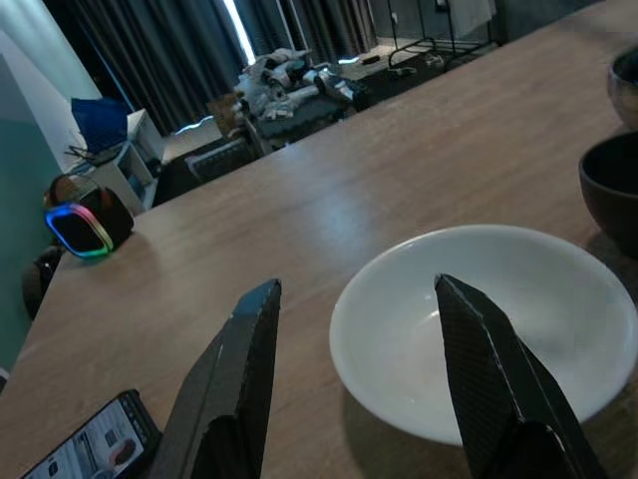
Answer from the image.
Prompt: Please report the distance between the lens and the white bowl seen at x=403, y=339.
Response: Its depth is about 27.1 cm.

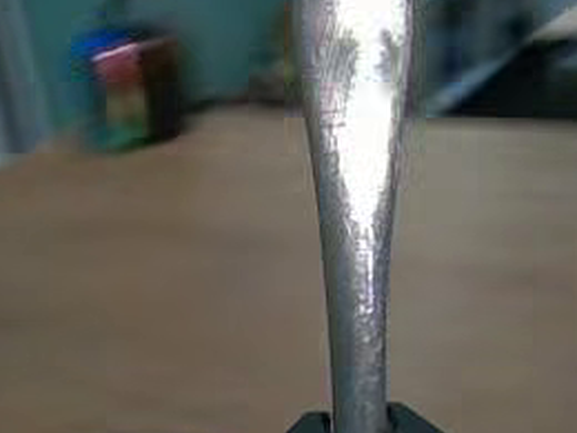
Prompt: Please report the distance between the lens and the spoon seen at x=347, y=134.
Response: Its depth is about 11.2 cm.

